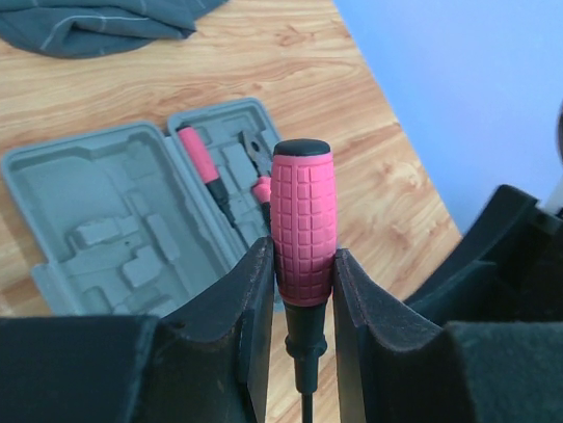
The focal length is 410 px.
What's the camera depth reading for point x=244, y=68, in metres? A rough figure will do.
0.48 metres.
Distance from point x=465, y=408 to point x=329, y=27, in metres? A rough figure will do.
0.67 metres.
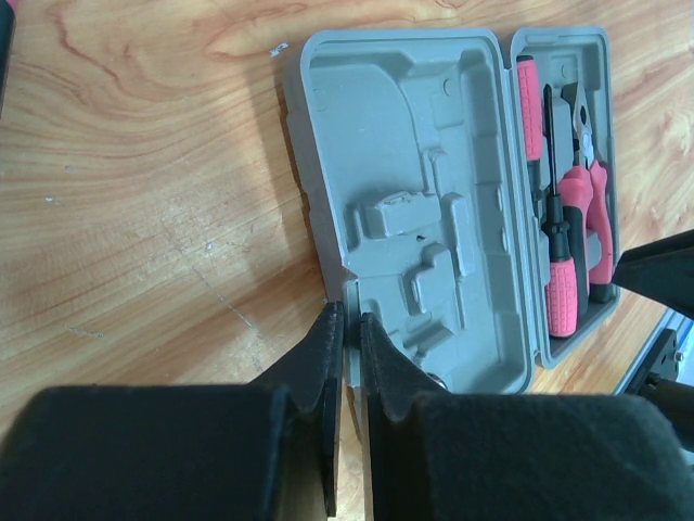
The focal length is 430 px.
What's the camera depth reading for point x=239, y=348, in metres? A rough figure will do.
0.16 metres.
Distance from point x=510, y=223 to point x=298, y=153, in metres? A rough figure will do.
0.13 metres.
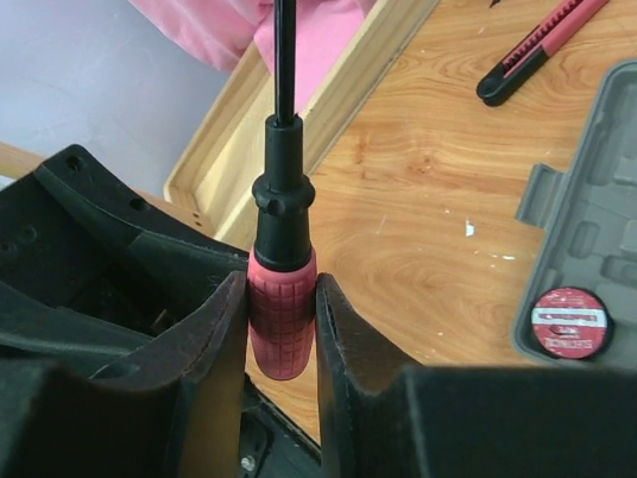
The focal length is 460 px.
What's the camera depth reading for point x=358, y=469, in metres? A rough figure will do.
0.06 metres.
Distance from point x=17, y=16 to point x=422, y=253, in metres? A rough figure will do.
0.60 metres.
